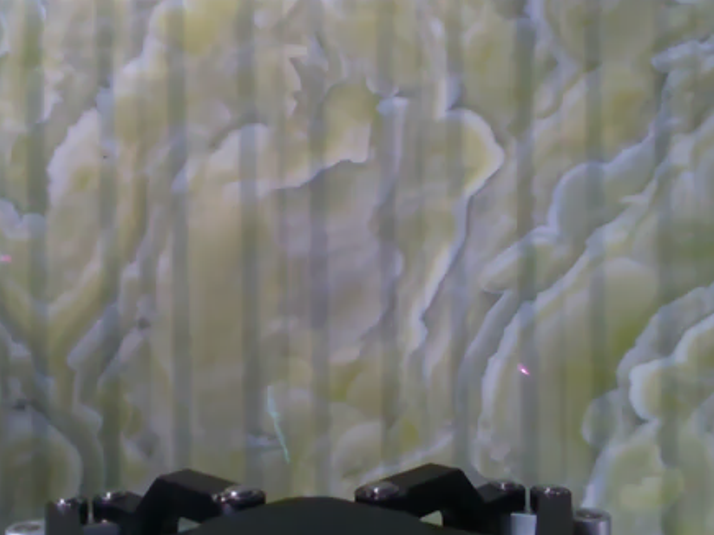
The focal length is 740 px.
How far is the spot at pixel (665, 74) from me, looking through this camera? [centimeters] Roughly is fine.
roughly 44 cm
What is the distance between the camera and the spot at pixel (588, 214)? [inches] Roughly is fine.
roughly 17 in
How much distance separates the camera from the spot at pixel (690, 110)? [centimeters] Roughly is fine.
roughly 44 cm
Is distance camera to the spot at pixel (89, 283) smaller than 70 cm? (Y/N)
Y
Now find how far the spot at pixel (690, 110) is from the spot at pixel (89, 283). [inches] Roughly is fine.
roughly 14 in
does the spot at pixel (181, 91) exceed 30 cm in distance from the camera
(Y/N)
Y
